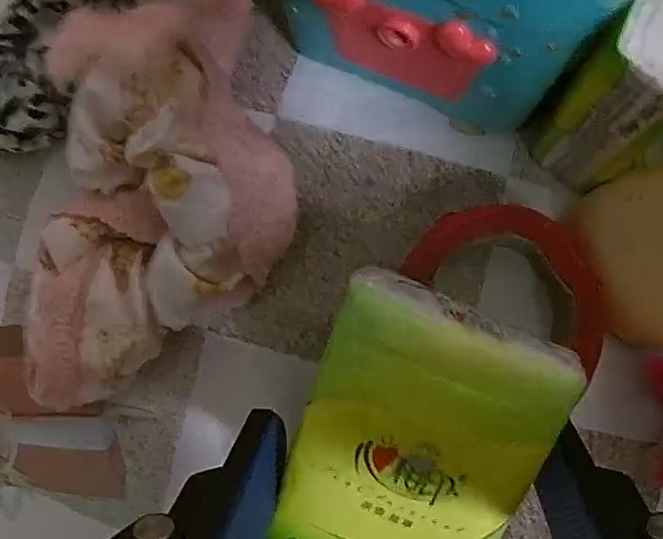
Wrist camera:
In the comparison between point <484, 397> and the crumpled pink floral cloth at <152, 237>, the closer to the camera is point <484, 397>.
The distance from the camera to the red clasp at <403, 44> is 115mm.
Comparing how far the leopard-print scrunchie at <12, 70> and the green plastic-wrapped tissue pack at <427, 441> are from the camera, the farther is the leopard-print scrunchie.
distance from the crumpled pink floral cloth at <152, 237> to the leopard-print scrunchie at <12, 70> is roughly 71mm
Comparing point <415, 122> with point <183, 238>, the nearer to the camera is point <183, 238>.
